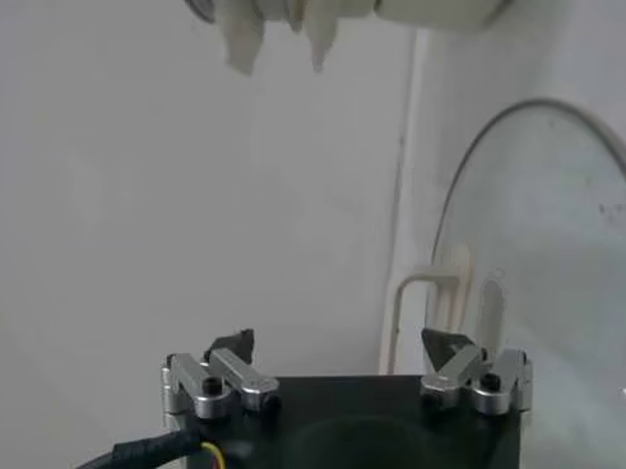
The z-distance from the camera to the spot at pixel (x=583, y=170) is 0.192 m.
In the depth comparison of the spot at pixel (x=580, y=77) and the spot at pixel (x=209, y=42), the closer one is the spot at pixel (x=580, y=77).
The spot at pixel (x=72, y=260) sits 0.684 m from the camera.
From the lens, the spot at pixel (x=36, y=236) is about 0.678 m away.
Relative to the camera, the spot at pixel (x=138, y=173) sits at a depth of 0.654 m.
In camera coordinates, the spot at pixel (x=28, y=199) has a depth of 0.667 m.
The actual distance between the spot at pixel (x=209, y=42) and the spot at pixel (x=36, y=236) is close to 0.416 m.
